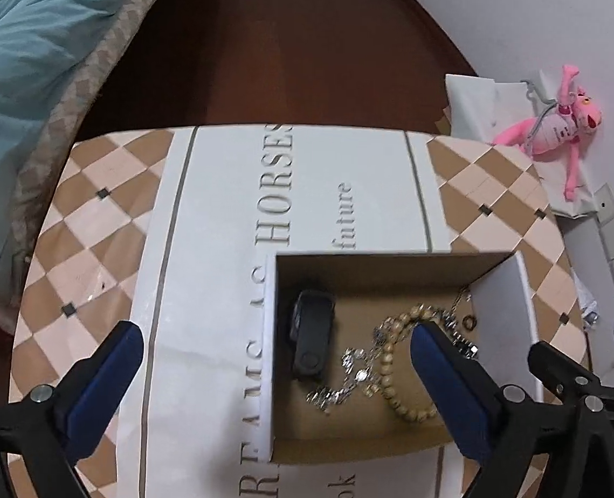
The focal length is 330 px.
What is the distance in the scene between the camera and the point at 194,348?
0.229 metres

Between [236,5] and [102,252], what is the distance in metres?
1.559

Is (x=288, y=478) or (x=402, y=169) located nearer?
(x=288, y=478)

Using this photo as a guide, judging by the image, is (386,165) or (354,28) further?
(354,28)

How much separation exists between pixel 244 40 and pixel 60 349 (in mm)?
1281

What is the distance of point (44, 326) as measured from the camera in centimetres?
21.6

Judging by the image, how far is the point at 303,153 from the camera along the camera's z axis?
1.019 ft

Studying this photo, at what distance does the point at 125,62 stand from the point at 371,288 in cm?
133.6

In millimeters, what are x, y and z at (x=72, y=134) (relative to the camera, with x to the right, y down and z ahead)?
(-336, -162, 369)

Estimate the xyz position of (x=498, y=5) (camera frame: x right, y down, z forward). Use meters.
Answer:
(0.681, -0.797, 0.749)

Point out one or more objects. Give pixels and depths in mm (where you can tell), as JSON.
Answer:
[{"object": "black wristband", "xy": [313, 342], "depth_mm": 187}, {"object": "small dark ring", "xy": [469, 323]}, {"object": "wooden bead bracelet", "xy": [385, 369]}, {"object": "table", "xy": [100, 218], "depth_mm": 264}, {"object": "open cardboard box", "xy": [502, 293], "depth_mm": 218}]

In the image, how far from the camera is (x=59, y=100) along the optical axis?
32.9 centimetres

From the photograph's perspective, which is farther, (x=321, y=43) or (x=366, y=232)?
(x=321, y=43)

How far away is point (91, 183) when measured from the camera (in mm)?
278

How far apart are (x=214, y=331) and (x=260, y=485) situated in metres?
0.123

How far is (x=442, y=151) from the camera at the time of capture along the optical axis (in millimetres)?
330

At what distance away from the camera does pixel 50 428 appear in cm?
5.0

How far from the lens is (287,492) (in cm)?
19.0
